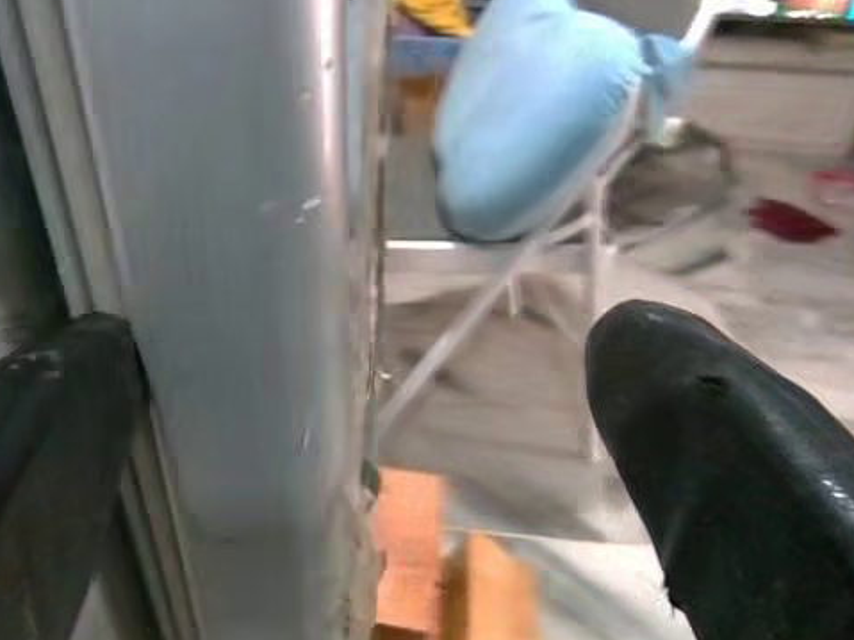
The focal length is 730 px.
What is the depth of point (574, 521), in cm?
106.1
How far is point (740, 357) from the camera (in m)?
0.078
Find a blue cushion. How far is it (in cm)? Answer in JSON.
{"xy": [544, 77], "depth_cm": 84.7}
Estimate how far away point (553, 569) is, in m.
0.993
